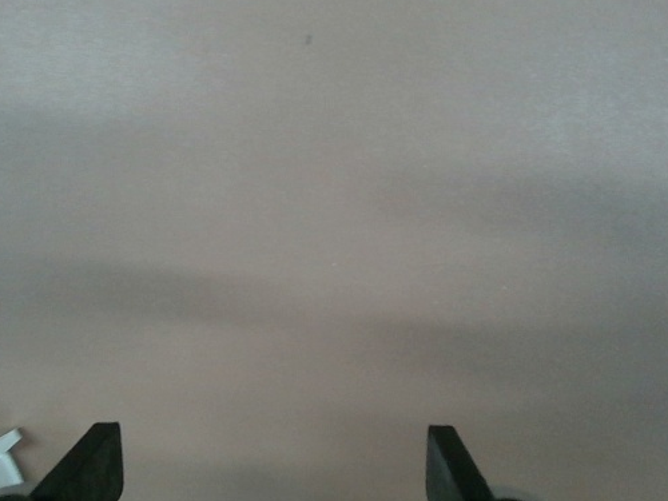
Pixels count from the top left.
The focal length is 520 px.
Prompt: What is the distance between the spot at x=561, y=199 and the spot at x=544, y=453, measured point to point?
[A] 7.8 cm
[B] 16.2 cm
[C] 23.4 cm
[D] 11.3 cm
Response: [B]

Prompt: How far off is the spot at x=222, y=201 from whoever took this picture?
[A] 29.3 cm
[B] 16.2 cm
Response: [A]

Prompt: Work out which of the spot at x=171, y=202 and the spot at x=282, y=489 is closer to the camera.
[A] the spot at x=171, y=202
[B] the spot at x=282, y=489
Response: [A]

